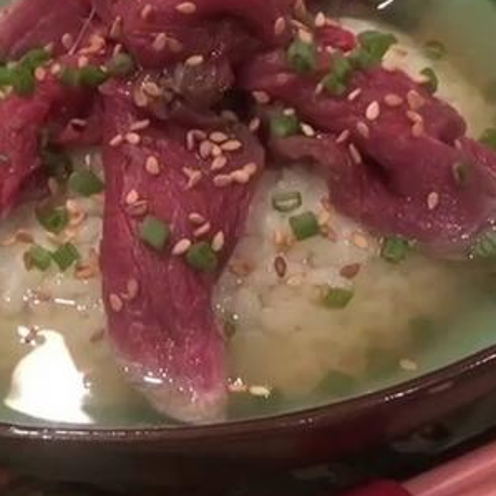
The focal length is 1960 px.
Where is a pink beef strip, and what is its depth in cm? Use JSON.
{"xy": [158, 277], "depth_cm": 43.3}
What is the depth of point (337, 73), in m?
0.468
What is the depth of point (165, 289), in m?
0.433
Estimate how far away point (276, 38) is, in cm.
46.6
